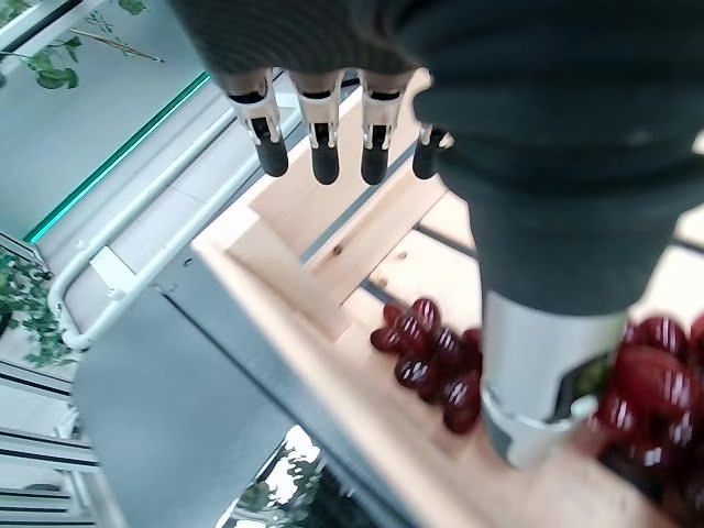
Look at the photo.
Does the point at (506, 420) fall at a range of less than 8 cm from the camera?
No

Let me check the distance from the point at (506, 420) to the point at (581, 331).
4.3 cm

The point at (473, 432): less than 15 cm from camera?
No

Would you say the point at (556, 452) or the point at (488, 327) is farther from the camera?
The point at (556, 452)

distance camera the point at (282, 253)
18.8 cm

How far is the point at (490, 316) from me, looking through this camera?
9.2 cm

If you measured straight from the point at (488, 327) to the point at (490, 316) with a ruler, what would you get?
0.5 cm

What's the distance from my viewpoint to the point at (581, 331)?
7.9 cm

